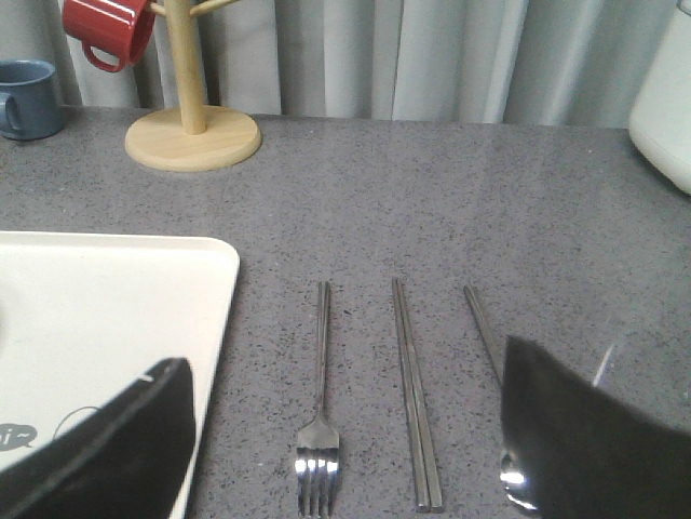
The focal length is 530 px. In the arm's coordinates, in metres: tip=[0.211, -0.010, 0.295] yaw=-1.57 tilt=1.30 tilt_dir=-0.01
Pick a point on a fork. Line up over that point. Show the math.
Fork: pixel (317, 438)
Where the gripper would land: below the image
Error right in the image ~ -0.018 m
Error up in the image ~ 0.107 m
Image right, in the arm's axes = (cos(yaw), sin(yaw)) = (cos(-1.57), sin(-1.57)) = (0.001, -1.000)
Image up, in the arm's axes = (-sin(yaw), cos(yaw)) = (1.000, 0.001)
Move = error right * image right + error up * image up = -0.018 * (0.001, -1.000) + 0.107 * (1.000, 0.001) = (0.107, 0.018) m
Target = tip + move = (0.211, -0.010) + (0.107, 0.018) = (0.318, 0.008) m
Length of the move = sqrt(0.107**2 + 0.018**2) = 0.109 m
Lined up already (within 0.02 m)? 0.109 >= 0.02, so no
